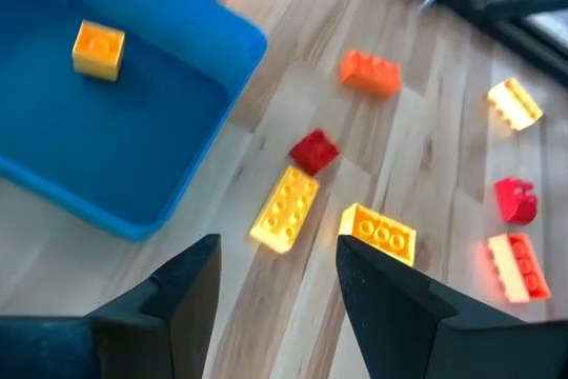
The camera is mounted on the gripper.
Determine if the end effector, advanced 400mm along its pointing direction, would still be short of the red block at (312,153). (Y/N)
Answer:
N.
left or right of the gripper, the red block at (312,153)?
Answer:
Right.
